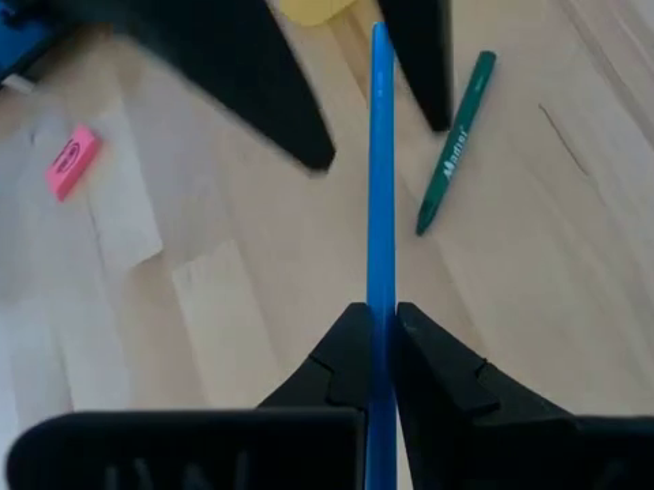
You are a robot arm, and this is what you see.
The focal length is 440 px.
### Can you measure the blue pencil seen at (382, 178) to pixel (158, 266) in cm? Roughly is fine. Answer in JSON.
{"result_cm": 18}

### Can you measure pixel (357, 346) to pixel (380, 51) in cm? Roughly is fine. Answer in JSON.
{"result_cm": 10}

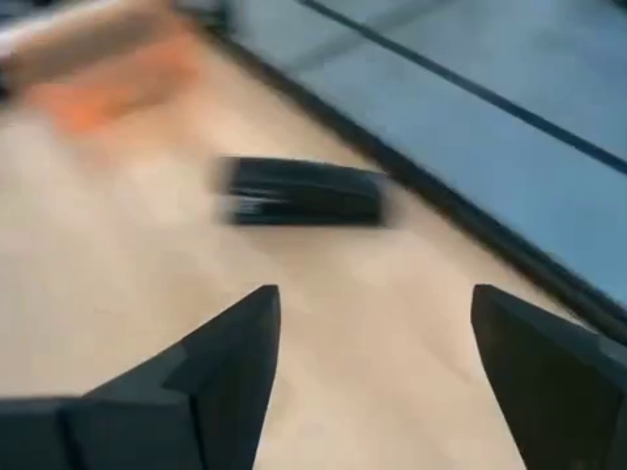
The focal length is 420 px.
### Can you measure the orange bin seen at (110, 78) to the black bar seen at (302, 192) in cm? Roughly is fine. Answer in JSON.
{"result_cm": 31}

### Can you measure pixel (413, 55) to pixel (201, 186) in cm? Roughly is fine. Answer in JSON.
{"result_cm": 183}

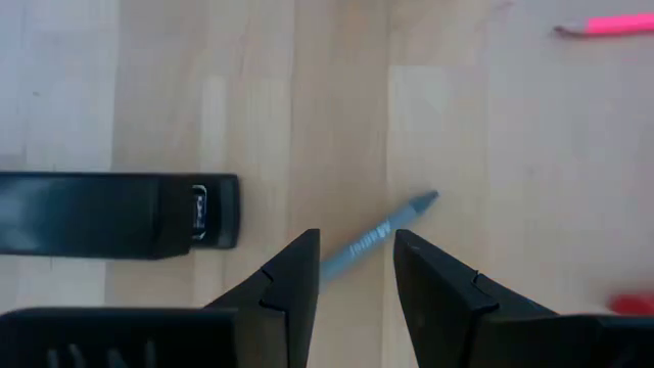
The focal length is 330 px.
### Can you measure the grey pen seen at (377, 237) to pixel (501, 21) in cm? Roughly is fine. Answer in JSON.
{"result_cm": 12}

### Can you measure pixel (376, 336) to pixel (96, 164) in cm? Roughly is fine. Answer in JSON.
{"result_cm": 17}

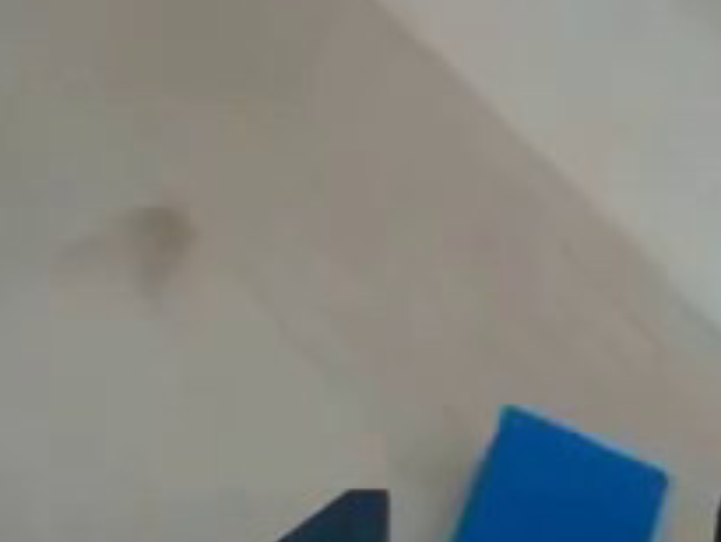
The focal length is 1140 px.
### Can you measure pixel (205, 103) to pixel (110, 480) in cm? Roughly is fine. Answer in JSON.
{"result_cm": 6}

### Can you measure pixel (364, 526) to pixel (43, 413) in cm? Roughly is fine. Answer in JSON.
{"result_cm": 5}

